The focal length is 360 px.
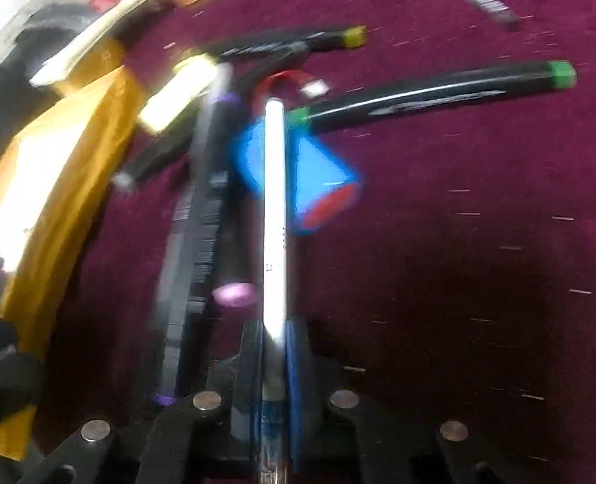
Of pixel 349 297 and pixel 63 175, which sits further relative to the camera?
pixel 63 175

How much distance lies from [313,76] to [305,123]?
54 mm

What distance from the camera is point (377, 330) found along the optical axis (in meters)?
0.124

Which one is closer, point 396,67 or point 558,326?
point 558,326

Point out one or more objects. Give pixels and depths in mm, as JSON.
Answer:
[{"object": "blue battery pack", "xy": [312, 171], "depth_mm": 149}, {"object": "white pen", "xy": [274, 207], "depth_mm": 140}]

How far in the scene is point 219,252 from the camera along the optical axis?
155 mm

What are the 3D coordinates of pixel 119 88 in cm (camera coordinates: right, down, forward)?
(-14.3, -12.6, 24.6)

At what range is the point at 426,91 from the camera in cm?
15.0

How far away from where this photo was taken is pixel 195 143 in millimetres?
171

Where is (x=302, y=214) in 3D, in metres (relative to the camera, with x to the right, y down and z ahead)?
(0.002, -0.011, 0.144)

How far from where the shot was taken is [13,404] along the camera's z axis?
0.226ft

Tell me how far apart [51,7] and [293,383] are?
1725 mm

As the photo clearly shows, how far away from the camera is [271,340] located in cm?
11.2

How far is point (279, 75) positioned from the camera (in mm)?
201

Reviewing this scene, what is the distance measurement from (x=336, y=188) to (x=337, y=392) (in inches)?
3.35

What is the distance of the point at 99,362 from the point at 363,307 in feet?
0.467

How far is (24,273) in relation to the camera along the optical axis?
6.66 inches

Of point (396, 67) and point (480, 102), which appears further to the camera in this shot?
point (396, 67)
